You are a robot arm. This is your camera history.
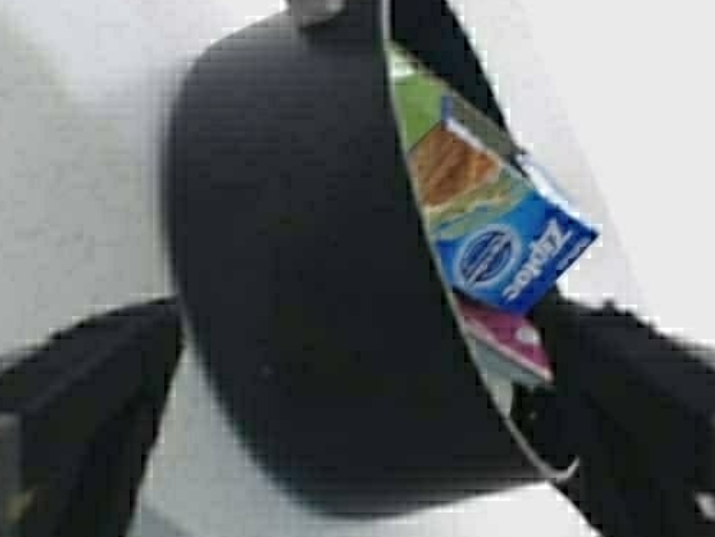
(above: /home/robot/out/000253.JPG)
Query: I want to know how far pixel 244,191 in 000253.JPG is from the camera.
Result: 32 cm
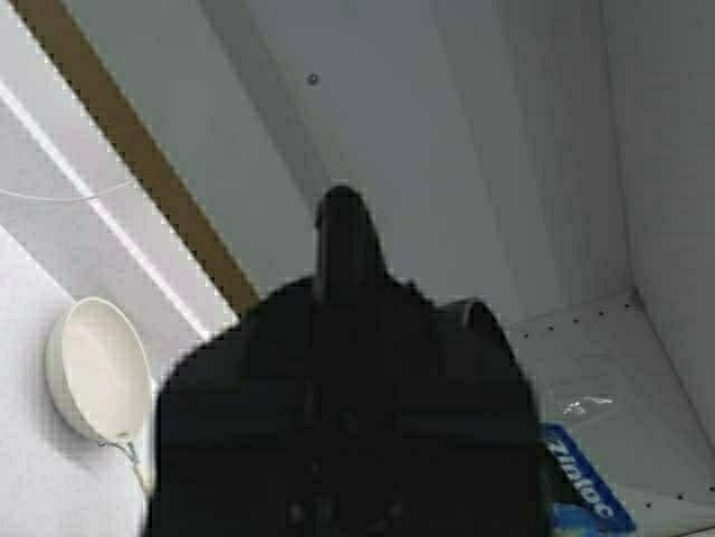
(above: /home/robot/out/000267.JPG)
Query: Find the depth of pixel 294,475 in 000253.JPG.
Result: 35 cm
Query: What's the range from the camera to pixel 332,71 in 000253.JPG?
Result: 33 cm
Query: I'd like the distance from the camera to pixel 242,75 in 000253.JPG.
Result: 35 cm
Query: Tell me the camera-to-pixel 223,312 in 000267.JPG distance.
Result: 86 cm
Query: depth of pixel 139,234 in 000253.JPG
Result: 30 cm
